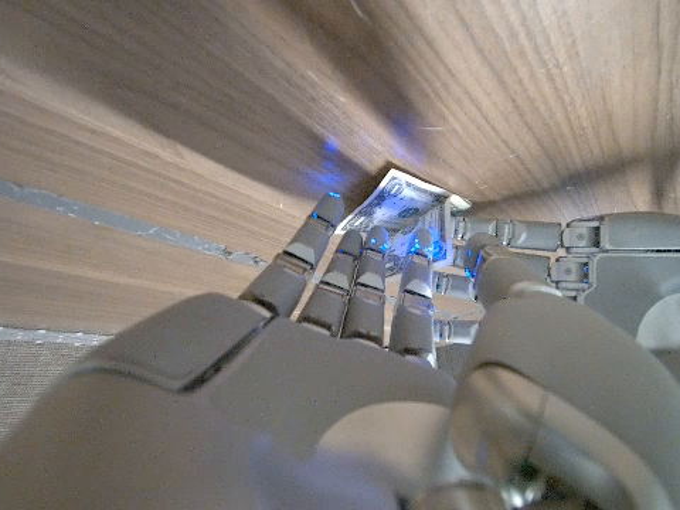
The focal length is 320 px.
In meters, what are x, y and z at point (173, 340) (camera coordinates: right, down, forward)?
(-0.031, 0.015, 0.067)

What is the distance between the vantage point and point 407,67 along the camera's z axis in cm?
13.1

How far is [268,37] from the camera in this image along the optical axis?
0.403 feet

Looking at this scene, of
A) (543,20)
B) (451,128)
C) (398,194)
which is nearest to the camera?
(543,20)

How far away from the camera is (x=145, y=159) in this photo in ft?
0.572

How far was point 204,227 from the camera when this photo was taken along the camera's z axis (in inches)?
9.07

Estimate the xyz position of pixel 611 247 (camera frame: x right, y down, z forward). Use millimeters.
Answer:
(160, -4, 164)

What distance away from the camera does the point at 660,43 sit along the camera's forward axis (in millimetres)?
119

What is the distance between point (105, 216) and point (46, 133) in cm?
6.2

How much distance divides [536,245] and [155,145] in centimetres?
21.7

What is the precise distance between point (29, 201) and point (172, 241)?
2.69 inches

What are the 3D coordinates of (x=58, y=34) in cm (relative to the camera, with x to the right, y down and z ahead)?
(-9.1, -6.7, 12.5)

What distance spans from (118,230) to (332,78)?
174 mm

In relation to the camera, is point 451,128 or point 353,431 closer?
point 353,431

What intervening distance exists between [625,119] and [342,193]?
165 mm

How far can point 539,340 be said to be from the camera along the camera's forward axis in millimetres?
57

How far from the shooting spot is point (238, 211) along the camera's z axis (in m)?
0.215

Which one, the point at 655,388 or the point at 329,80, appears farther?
the point at 329,80

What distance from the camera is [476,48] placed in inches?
4.87

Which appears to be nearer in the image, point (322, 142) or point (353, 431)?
point (353, 431)

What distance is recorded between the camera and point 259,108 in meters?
0.148

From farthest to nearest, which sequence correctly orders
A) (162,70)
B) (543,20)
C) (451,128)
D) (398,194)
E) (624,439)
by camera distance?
(398,194), (451,128), (162,70), (543,20), (624,439)
